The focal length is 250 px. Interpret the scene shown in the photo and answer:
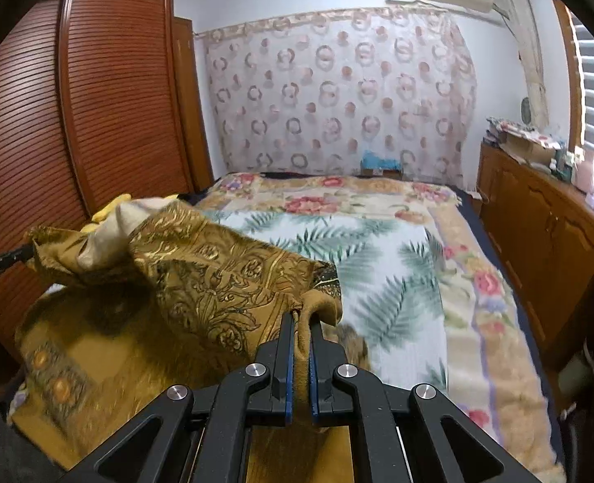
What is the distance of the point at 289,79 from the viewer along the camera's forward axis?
1.793m

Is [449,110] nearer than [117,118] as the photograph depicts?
No

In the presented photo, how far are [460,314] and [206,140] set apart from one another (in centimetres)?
241.2

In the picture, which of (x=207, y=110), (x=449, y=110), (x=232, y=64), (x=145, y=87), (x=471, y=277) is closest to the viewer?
(x=471, y=277)

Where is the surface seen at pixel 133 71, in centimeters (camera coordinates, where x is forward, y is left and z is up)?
(83.9, 79.6, 85.2)

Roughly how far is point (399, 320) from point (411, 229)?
196mm

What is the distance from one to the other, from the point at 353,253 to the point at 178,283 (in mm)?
253

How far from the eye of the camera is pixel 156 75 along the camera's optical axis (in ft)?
3.232

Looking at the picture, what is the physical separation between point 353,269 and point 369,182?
1.148m

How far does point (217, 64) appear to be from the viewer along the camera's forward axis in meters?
1.824

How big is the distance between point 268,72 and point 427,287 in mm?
2166

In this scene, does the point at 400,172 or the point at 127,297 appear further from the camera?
the point at 400,172

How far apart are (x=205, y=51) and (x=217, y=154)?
1082 mm

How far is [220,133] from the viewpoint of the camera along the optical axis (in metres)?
2.192

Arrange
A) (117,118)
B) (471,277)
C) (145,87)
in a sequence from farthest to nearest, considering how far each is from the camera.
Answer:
(145,87), (117,118), (471,277)

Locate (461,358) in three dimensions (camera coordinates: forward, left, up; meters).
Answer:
(0.418, -0.355, -0.245)

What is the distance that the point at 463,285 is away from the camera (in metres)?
0.619

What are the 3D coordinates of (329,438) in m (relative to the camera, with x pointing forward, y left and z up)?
(0.140, -0.023, -0.140)

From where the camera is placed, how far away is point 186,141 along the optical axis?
1322mm

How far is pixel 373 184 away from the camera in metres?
1.331

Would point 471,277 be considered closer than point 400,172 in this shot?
Yes

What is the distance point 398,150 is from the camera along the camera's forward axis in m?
1.854

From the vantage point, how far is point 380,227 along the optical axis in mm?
400
